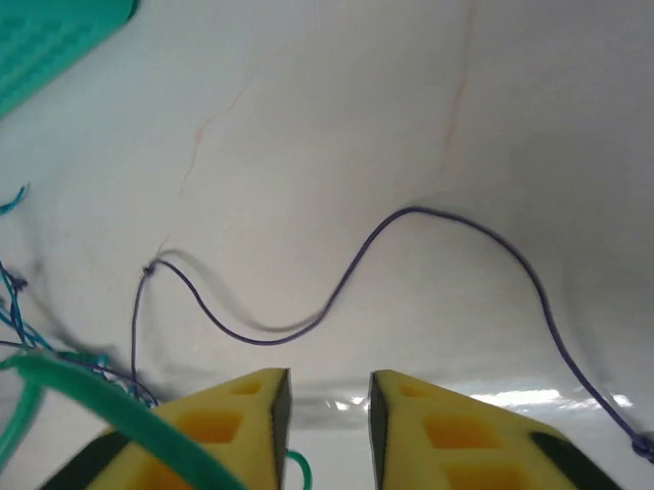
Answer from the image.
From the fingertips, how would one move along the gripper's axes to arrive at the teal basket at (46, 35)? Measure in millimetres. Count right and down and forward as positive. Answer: (-117, -76, 115)
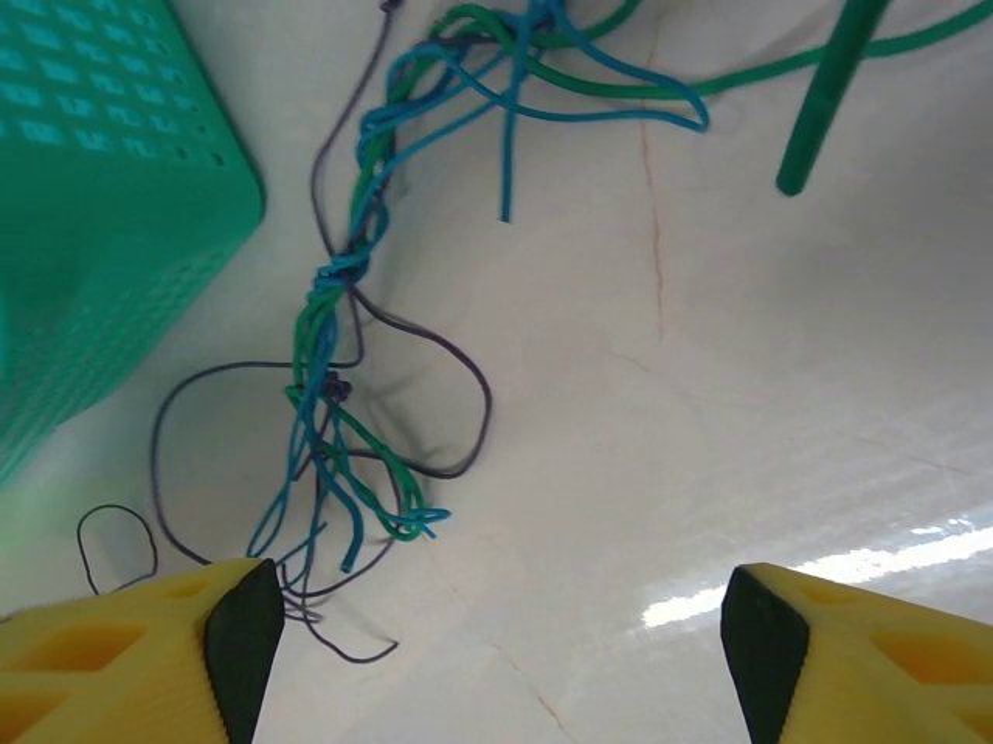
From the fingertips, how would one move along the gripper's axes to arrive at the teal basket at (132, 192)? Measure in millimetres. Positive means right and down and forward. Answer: (-102, -41, 102)
